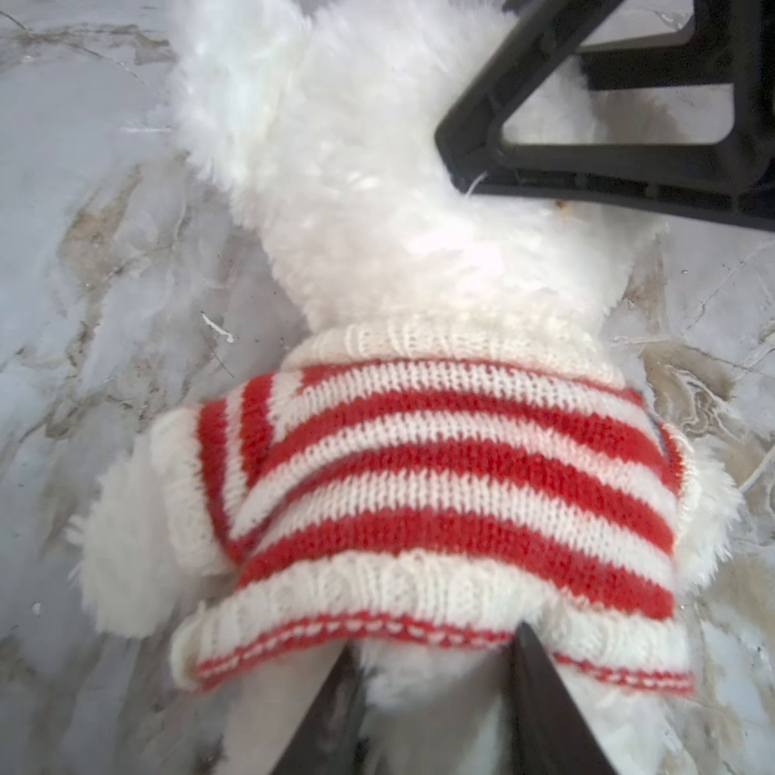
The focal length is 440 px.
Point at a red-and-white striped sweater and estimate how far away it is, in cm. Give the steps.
Pixel: (429, 502)
Opposite edges: (421, 642), (424, 360)
Size in pixels = sqrt((424 - 421)^2 + (642 - 360)^2) = 282 px
True size ≈ 5.3 cm
Depth = focal length * true size / size in pixels = 440 * 5.3 / 282 = 8.3 cm
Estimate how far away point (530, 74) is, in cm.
9.3
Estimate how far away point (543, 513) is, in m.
0.084
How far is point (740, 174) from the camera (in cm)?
8.3
